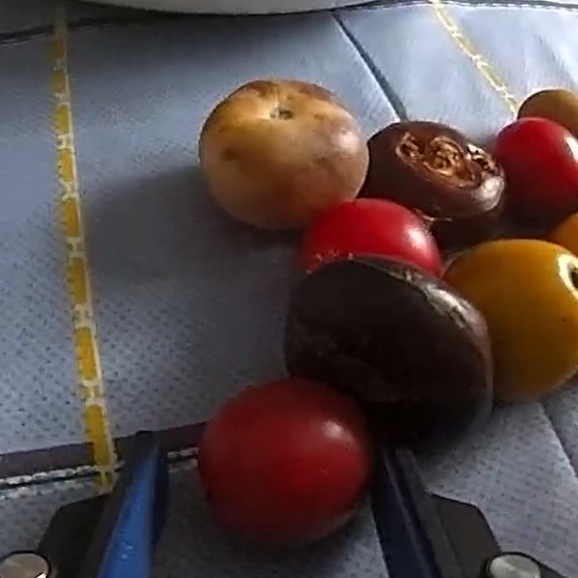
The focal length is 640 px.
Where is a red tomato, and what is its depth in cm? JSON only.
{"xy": [284, 461], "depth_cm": 10.4}
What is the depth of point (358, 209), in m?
0.143
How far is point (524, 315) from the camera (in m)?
0.122
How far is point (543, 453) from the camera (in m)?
0.137
